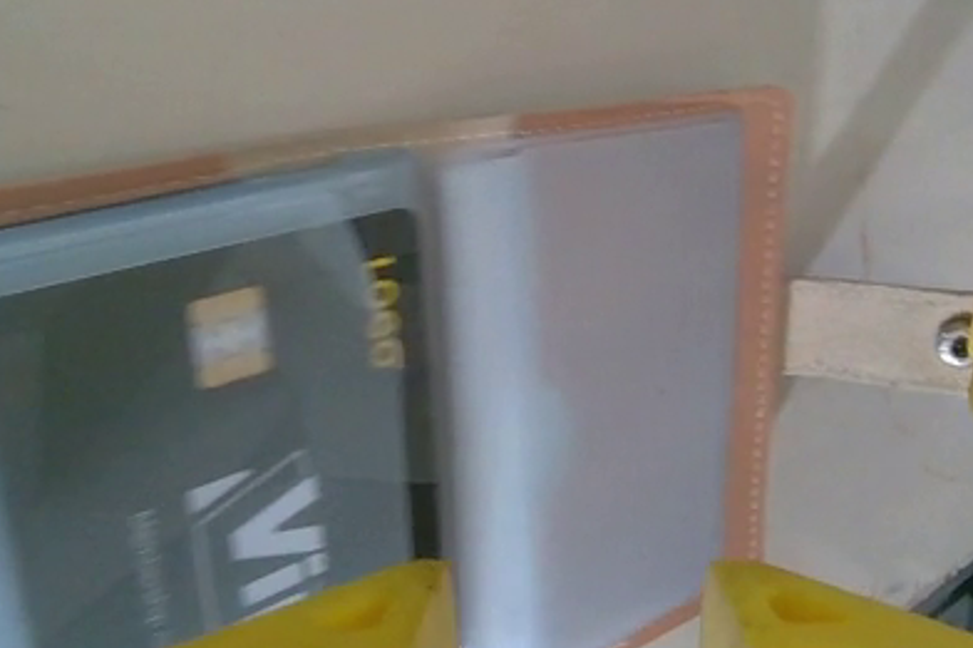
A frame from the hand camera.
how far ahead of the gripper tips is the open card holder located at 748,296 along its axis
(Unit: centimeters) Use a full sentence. The remaining forward travel before the fingers are even with the open card holder located at 748,296 is 9.4 cm.
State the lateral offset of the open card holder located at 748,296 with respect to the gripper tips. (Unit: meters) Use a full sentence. To be in line with the open card holder located at 748,296, the fingertips should slide 0.033 m to the right.
